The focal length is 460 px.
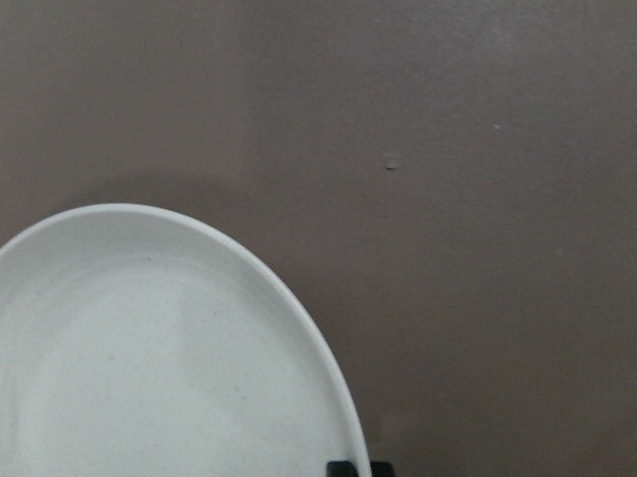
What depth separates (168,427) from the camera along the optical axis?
189 mm

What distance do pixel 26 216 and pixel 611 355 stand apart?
0.812ft

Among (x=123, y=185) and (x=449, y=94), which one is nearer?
(x=449, y=94)

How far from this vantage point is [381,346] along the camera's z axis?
180mm

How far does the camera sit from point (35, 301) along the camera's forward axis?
0.636 ft

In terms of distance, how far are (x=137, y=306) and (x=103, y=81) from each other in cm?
9.9

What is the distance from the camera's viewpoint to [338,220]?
182 mm

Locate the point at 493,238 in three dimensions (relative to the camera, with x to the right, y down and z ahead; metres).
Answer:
(0.065, 0.000, 0.172)

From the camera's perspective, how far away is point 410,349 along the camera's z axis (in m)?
0.178

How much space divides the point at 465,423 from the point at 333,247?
0.274ft

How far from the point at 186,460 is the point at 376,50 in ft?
0.593

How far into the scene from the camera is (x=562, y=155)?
16.8cm

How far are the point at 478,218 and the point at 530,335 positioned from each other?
0.048 metres

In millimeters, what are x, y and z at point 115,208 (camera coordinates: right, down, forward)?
(-77, -11, 175)

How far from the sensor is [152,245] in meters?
0.184

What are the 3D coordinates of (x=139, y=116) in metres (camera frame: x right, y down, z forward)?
(-0.077, -0.052, 0.197)

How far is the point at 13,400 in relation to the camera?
20.4 centimetres

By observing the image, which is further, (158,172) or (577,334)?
(158,172)

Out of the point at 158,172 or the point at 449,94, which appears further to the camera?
the point at 158,172

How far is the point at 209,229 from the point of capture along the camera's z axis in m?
0.181

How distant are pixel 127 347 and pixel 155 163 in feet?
0.258
